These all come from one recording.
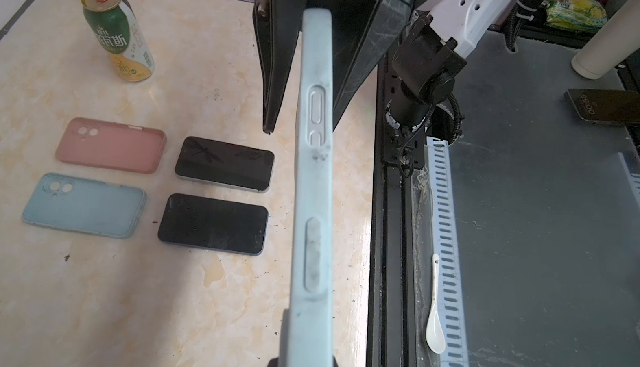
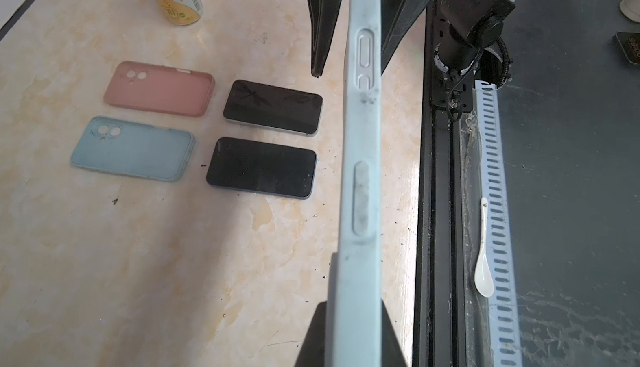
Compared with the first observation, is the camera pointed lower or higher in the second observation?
Lower.
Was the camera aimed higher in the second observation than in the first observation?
No.
